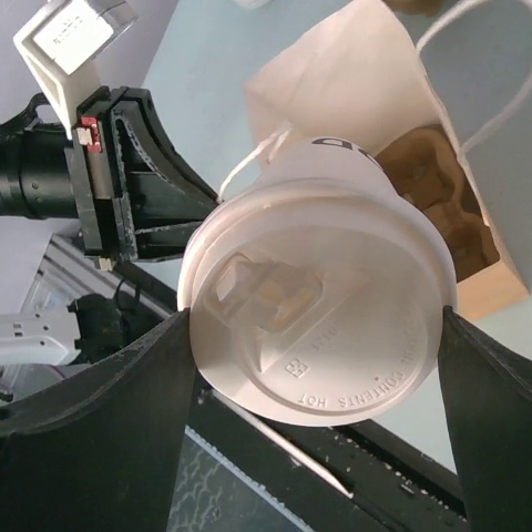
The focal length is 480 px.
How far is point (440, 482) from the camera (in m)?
0.520
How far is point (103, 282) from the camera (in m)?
0.791
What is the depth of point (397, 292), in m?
0.138
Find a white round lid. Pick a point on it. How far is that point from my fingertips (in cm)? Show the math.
Where the fingertips would meet: at (318, 320), depth ≈ 14.9 cm
White round lid: at (320, 296), depth ≈ 13.9 cm
Forward = object depth − fingertip depth = 13.9 − 14.9 = -1.0 cm
Right of the fingertips ≈ 0.1 cm
Down from the fingertips ≈ -0.8 cm
Total distance = √(forward² + right² + down²) = √((-1.0)² + 0.1² + (-0.8)²) = 1.3 cm
